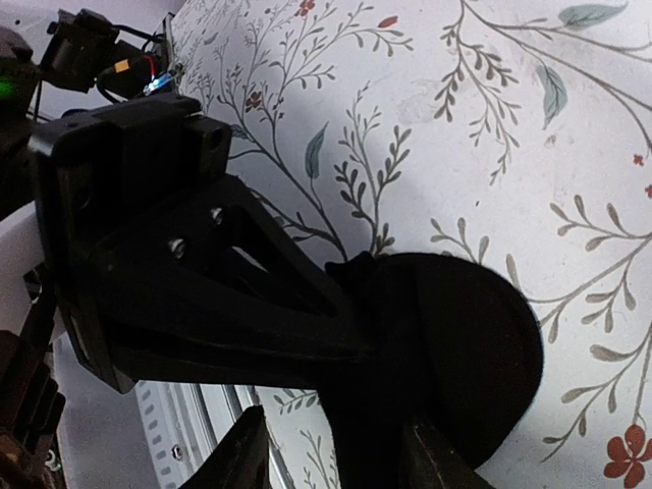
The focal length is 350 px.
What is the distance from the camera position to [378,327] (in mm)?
108

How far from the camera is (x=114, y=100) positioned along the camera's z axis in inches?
13.35

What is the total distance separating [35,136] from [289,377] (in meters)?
0.097

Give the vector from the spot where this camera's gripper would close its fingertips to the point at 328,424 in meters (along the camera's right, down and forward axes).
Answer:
(-0.001, 0.018, 0.028)

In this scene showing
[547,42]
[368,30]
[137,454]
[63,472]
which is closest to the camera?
[547,42]

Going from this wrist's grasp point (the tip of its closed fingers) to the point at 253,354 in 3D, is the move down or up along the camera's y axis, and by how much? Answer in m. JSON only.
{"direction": "up", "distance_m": 0.019}

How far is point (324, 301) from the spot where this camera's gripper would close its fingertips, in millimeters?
36

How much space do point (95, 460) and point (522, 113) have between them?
461 mm

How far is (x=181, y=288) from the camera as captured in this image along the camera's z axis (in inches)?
3.12

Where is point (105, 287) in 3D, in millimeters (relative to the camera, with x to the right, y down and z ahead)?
(-56, 12, 75)

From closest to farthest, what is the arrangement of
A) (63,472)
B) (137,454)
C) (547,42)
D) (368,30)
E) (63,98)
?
(547,42) < (368,30) < (137,454) < (63,472) < (63,98)

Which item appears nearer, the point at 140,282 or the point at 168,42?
the point at 140,282

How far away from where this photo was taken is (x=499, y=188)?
10.3cm

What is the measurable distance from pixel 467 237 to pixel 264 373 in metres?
0.076

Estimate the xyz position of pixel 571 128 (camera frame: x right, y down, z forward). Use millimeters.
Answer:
(79, -37, 90)

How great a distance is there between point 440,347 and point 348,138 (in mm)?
95

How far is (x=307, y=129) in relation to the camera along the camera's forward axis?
0.165m

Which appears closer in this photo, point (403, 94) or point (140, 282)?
point (140, 282)

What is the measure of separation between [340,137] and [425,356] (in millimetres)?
99

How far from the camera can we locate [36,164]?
64mm

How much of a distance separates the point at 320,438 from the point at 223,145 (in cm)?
11.5

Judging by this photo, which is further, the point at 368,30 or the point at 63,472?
the point at 63,472

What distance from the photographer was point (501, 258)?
0.322 feet

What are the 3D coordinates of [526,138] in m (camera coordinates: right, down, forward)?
(0.066, -0.035, 0.100)

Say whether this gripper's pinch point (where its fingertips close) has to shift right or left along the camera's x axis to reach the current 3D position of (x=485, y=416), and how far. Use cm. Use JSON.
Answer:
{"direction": "right", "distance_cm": 4.5}

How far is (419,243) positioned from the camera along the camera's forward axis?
11.6 cm

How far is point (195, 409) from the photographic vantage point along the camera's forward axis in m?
0.171
